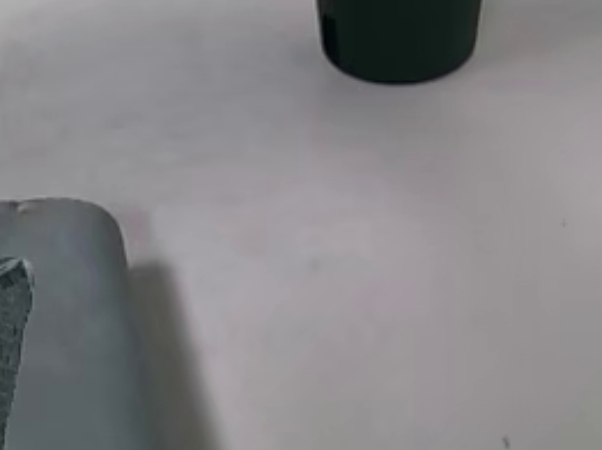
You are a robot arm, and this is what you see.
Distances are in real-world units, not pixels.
The spot at (70, 288) and the spot at (118, 109) sit about 11.3 centimeters from each other.
The distance from the camera to the spot at (451, 297) comes out to 24.3 centimeters.
Comparing the spot at (315, 255) with the spot at (49, 44), the object at greater depth is the spot at (49, 44).
The spot at (502, 345) lies at roughly 23.0 centimeters from the camera.
Checking the spot at (53, 327) against the spot at (118, 109), the one with less depth is the spot at (53, 327).
